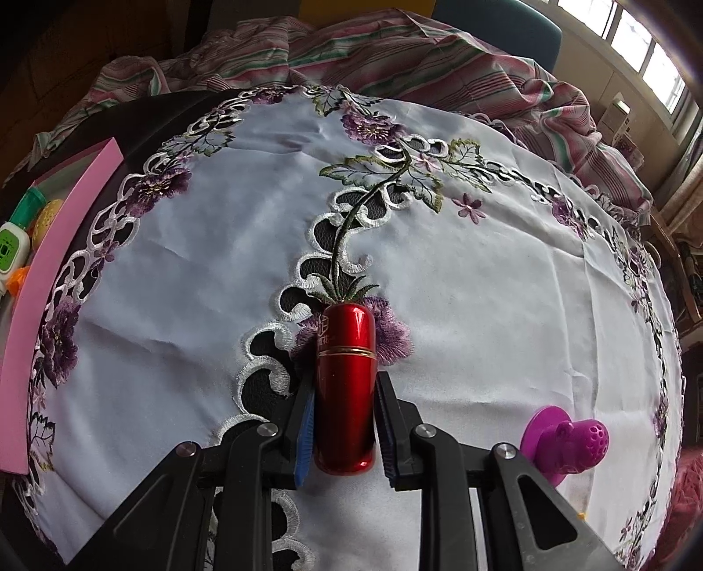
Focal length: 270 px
Question: I'm curious how wide the red metal tube is. (Unit: metres)
Answer: Best guess: 0.023m.

Question: Estimate the distance from the camera to the red metal tube. (Unit: metres)
Answer: That's 0.101m.

Question: How far off is the embroidered white cloth from whoever took this picture? (Unit: metres)
Answer: 0.157m or so.

